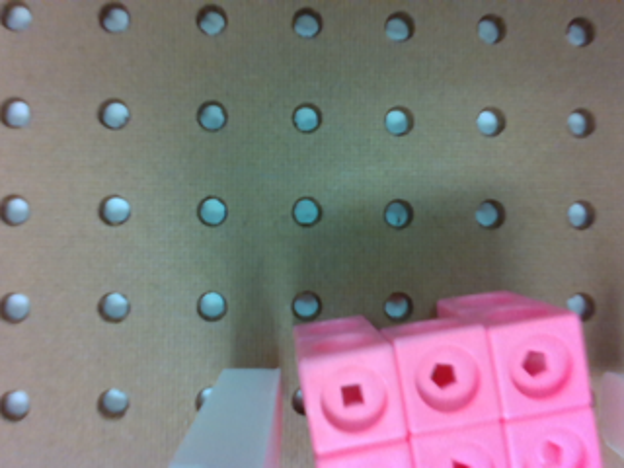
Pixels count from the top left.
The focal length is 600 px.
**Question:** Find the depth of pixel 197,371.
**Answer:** Around 15.9cm

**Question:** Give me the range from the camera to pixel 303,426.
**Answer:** Around 16.1cm

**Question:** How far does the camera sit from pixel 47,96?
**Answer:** Around 15.6cm

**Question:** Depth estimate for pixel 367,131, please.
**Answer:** Around 16.2cm

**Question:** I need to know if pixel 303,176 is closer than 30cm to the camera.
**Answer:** Yes

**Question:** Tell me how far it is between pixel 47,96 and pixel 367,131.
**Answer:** Around 8.4cm

